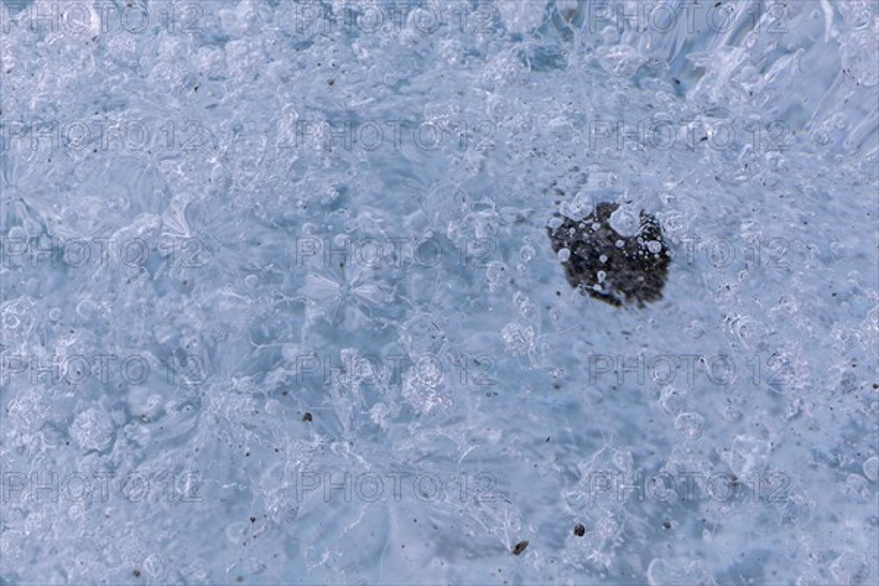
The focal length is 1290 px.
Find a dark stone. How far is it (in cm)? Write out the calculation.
Location: (618, 262)
Edges: (547, 229), (664, 282)
Apparent span = √((664 − 547)² + (282 − 229)²) = 128 px
Actual span ≈ 4.8 cm
Depth = focal length × actual span / apparent span = 1290 × 4.8 / 128 = 48.4 cm
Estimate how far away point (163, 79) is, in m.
0.506
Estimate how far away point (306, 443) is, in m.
0.463
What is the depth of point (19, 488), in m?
0.458
